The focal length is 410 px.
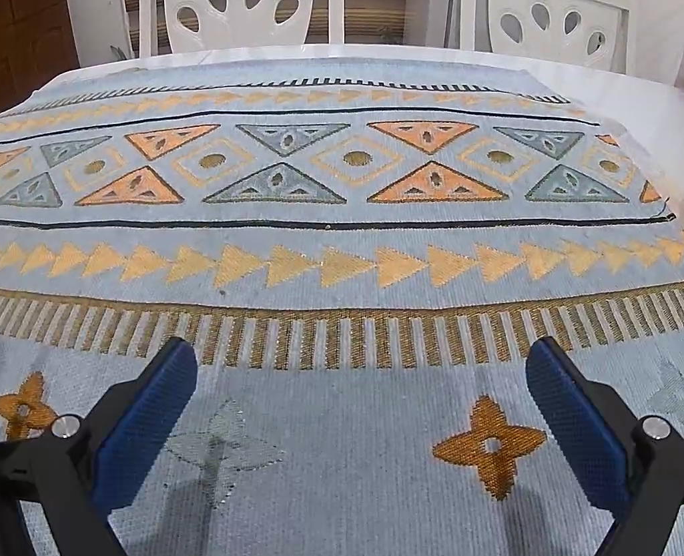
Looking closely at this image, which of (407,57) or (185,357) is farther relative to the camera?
(407,57)

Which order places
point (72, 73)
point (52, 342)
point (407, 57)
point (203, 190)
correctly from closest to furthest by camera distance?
point (52, 342) → point (203, 190) → point (407, 57) → point (72, 73)

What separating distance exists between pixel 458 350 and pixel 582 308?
72 mm

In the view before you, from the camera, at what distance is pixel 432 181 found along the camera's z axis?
248 millimetres

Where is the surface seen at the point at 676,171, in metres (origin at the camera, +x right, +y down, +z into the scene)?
(0.321, -0.091, 0.290)

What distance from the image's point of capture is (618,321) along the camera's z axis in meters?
0.173

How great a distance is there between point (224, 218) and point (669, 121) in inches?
21.30

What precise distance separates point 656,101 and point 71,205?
2.326 ft

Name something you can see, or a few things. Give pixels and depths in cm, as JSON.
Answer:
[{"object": "tabletop", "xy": [359, 253], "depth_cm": 20.9}]

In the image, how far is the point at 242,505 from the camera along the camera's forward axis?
12.6cm

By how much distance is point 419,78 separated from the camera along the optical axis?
0.375 meters

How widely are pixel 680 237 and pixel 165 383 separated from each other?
0.301 m

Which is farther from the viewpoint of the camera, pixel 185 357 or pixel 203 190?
pixel 203 190

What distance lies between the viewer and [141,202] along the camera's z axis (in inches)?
9.33

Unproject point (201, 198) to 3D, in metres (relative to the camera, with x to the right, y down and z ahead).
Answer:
(-0.086, -0.047, 0.239)

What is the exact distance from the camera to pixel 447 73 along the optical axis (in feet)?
1.296

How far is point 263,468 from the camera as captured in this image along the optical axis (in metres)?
0.137

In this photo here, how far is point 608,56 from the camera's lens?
55.2 cm
